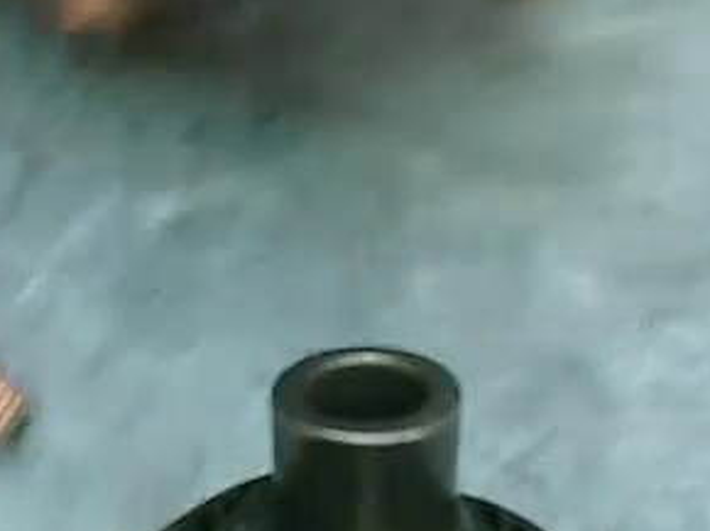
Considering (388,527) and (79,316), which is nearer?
(388,527)

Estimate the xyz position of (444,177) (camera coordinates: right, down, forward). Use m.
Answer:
(0.013, -0.013, 0.158)

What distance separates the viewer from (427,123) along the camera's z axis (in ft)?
0.52

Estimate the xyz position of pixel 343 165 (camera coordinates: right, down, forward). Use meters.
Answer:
(-0.002, -0.014, 0.160)

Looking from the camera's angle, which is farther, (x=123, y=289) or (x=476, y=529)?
(x=123, y=289)

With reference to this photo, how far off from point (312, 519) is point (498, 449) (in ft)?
0.20

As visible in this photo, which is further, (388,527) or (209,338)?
(209,338)

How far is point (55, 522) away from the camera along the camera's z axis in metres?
0.17

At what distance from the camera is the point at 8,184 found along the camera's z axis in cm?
16.6

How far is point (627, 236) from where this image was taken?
0.511ft

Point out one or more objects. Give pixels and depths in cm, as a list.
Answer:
- black sleeve (366, 480): 10.0 cm

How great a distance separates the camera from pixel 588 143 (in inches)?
6.14

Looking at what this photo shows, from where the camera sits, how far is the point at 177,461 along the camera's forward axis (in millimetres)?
165

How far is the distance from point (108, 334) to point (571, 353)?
6.8 centimetres

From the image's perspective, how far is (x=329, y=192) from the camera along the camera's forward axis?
16.0 cm

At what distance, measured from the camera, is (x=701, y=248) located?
0.15 meters

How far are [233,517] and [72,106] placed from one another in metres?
0.08

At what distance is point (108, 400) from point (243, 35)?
0.187 feet
